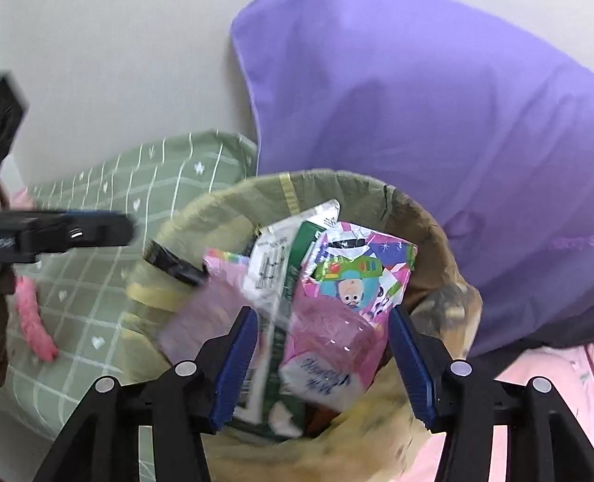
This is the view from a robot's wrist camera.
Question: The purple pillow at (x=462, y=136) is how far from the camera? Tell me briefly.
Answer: Close to 23.6cm.

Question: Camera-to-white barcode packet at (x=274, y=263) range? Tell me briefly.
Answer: Looks like 19.6cm.

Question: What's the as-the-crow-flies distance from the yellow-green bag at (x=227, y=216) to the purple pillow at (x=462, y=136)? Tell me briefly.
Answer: About 23.3cm, straight-line.

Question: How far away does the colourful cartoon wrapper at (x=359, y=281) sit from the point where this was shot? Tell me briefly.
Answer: Roughly 16.1cm from the viewpoint.

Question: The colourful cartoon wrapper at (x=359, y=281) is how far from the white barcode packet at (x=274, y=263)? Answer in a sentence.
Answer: I get 6.2cm.

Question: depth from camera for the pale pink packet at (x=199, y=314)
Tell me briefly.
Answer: 18.7cm from the camera.

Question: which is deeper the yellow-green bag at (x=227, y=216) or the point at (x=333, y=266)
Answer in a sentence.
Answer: That would be the yellow-green bag at (x=227, y=216).

